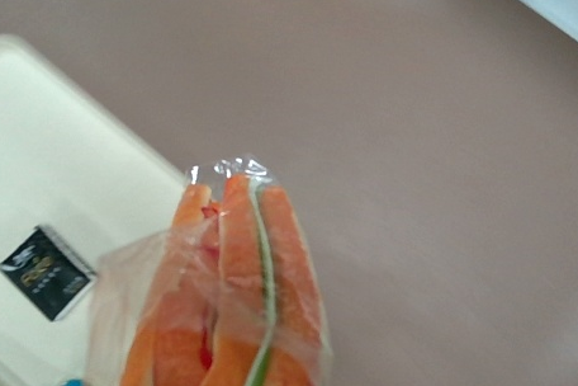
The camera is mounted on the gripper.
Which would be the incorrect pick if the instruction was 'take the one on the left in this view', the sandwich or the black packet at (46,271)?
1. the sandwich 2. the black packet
1

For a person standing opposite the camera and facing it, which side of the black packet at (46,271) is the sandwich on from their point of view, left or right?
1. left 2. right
1

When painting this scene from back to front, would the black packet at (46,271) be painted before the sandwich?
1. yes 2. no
1

